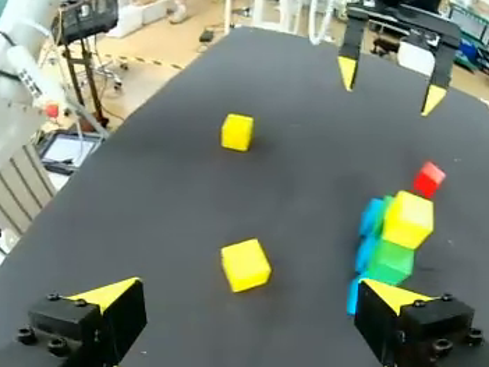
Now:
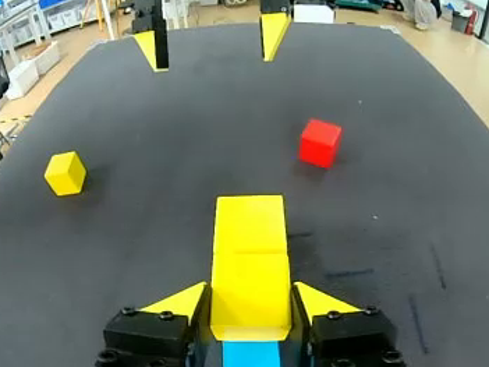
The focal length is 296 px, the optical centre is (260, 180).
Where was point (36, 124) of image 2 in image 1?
[196, 78]
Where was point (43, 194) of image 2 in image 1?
[210, 141]
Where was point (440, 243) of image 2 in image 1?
[484, 276]
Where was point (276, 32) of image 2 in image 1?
[436, 100]
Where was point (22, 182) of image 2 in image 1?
[186, 122]
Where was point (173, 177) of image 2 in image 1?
[324, 168]
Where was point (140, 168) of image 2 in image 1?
[297, 151]
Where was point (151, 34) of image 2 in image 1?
[353, 62]
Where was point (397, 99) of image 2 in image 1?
[481, 168]
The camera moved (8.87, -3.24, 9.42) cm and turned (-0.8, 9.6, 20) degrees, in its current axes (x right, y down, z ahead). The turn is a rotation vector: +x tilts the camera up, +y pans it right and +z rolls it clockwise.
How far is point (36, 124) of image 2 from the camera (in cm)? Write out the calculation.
Match in image 1: (196, 78)
Lens distortion: too large to triangulate
Depth by eye ~ 34.2 cm
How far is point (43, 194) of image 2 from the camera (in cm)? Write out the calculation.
Match in image 1: (210, 141)
Lens distortion: too large to triangulate
Depth by eye ~ 25.2 cm
